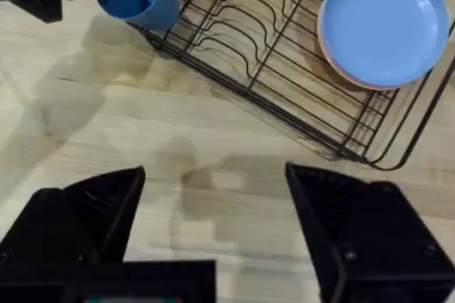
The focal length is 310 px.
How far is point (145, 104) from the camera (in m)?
0.471
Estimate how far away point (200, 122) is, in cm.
47.1
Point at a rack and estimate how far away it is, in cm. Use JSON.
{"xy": [242, 37], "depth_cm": 48.6}
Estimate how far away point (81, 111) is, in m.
0.467
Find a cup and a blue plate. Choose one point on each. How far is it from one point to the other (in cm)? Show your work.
Cup: at (150, 10), depth ≈ 32.6 cm
Blue plate: at (385, 29), depth ≈ 45.6 cm
Difference across the image ≈ 31.7 cm
Depth difference = 45.6 − 32.6 = 13.0 cm
Distance = √(difference across the image² + depth difference²) = √(31.7² + 13.0²) = 34.3 cm
